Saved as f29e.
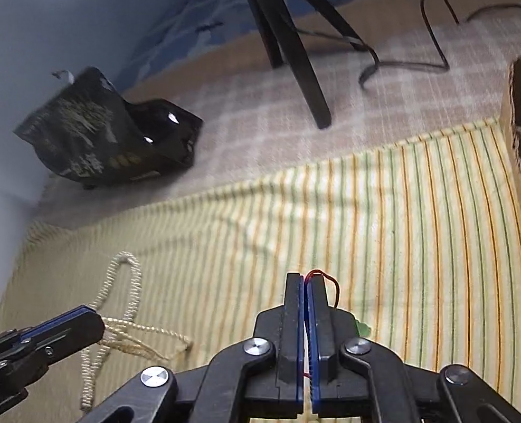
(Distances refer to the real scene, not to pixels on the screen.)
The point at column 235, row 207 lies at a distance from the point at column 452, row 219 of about 168 mm.
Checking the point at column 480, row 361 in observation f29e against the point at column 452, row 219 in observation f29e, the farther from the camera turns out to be the point at column 452, row 219 in observation f29e.
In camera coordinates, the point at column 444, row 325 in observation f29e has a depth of 155 mm.
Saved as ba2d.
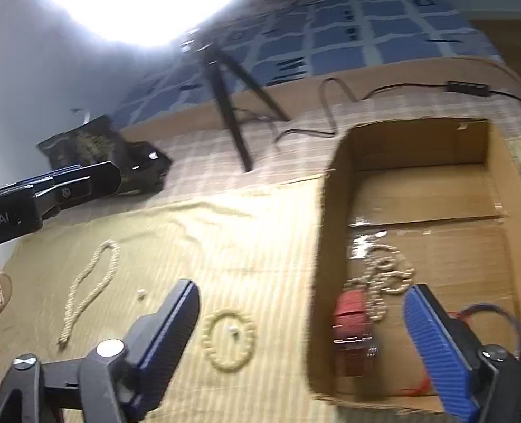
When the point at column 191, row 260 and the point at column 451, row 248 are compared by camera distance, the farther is the point at column 191, row 260.
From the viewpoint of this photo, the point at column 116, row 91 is 913 mm away.
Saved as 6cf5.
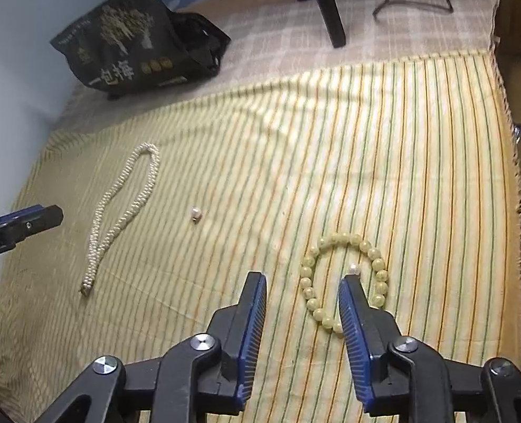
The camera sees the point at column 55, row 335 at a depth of 305 mm.
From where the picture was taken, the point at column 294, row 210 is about 230 mm away.
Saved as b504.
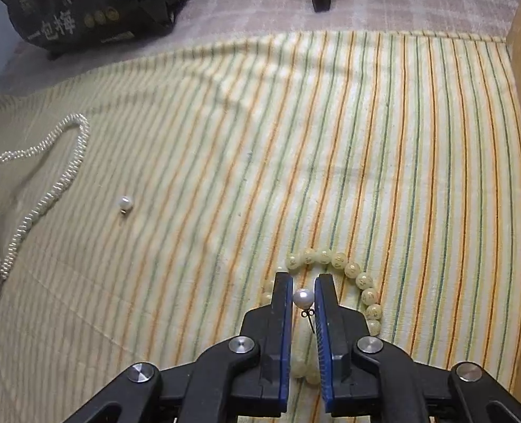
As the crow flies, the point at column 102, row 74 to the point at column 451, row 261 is 315 mm.
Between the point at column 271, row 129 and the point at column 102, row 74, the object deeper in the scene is the point at column 102, row 74.
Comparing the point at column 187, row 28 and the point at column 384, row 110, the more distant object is the point at column 187, row 28.
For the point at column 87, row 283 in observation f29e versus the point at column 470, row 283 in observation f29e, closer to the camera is the point at column 470, row 283 in observation f29e.
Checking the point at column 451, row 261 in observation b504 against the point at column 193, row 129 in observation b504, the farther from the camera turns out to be the point at column 193, row 129 in observation b504.
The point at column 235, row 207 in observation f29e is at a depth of 270 mm.
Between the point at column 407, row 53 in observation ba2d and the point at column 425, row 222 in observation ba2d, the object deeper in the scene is the point at column 407, row 53 in observation ba2d.
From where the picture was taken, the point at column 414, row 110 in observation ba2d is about 396 mm away.
